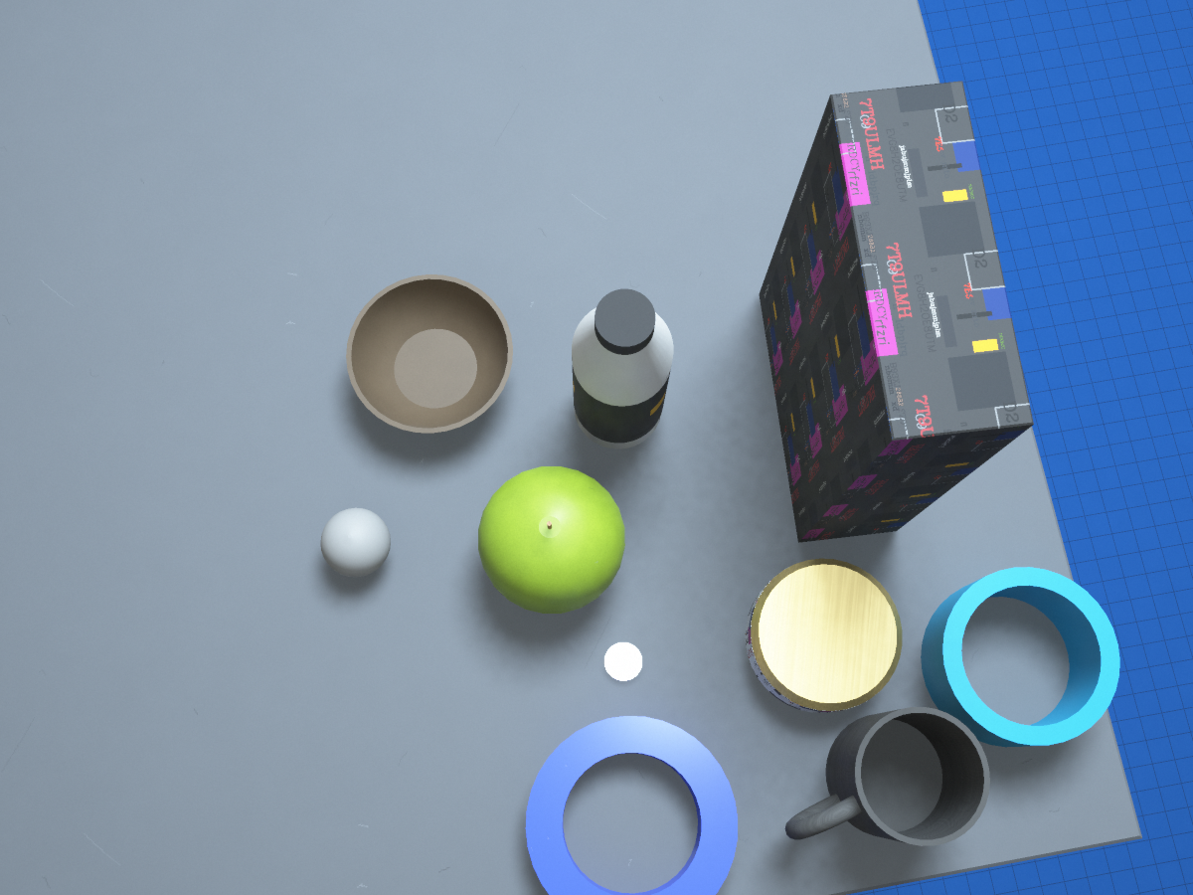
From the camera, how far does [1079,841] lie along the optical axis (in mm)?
726

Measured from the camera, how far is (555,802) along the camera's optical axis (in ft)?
2.317

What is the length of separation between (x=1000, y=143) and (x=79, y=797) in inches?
61.77

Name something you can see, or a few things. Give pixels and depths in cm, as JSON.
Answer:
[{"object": "bowl", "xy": [429, 353], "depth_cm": 78.9}]

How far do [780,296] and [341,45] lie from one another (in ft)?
1.126

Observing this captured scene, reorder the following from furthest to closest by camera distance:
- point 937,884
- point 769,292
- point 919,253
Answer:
point 937,884 → point 769,292 → point 919,253

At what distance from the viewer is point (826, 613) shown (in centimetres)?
72.1

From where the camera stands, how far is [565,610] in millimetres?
712

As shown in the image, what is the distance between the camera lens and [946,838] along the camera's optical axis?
0.646 m

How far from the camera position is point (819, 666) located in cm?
71.4

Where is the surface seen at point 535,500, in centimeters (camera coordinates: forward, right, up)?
(69.6, -3.3, -2.9)

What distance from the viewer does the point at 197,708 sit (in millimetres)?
741

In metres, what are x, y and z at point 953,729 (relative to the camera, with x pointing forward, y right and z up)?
(0.671, 0.186, -0.146)

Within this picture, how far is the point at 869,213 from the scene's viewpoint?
0.552 meters

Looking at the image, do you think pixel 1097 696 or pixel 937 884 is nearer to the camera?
pixel 1097 696

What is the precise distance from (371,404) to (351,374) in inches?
0.84

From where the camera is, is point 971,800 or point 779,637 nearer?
point 971,800
